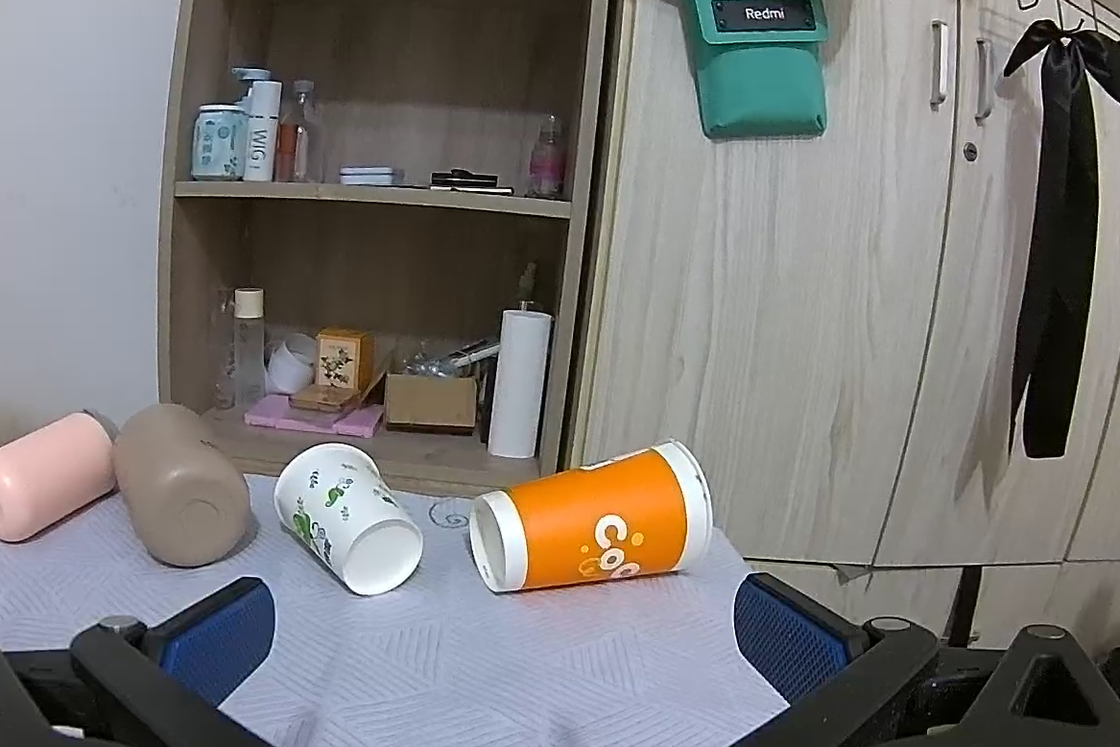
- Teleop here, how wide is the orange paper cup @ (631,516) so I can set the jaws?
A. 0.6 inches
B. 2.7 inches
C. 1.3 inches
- B
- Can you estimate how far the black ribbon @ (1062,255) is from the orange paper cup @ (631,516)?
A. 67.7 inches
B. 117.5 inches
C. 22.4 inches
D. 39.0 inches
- C
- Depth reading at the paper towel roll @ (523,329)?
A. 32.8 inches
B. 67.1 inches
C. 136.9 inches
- A
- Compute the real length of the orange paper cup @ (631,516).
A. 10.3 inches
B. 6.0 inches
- B
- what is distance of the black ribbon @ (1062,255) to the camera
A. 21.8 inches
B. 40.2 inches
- A
